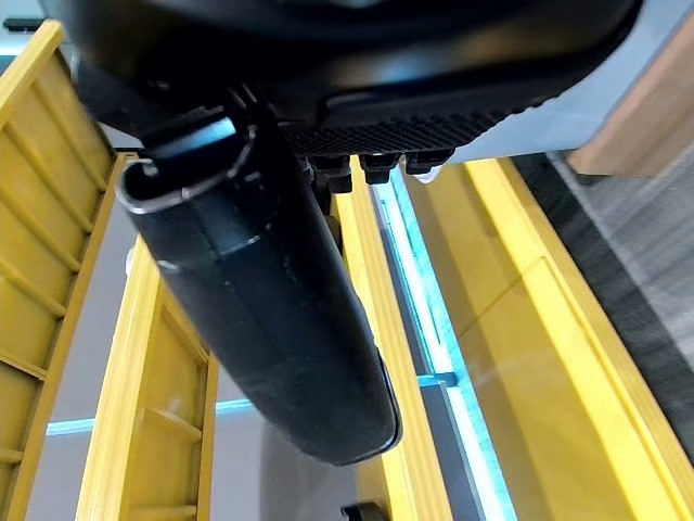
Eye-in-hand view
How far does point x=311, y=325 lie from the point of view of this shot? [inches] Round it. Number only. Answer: 3
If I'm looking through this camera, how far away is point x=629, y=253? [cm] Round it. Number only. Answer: 73
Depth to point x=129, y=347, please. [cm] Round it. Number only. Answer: 49
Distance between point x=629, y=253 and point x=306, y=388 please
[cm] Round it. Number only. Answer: 92
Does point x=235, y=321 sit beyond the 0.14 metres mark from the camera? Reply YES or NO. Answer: NO.
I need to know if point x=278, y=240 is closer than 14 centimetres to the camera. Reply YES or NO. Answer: YES.
